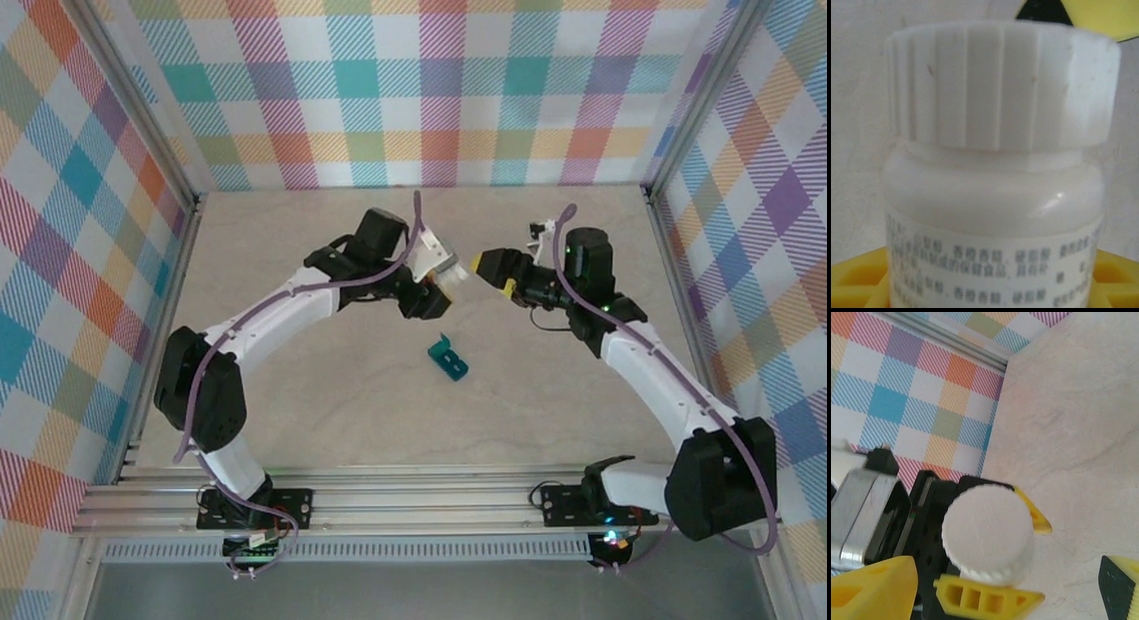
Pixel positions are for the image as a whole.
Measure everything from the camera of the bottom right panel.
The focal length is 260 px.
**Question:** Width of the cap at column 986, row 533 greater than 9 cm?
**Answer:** no

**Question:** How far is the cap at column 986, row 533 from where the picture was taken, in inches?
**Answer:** 4.4 in

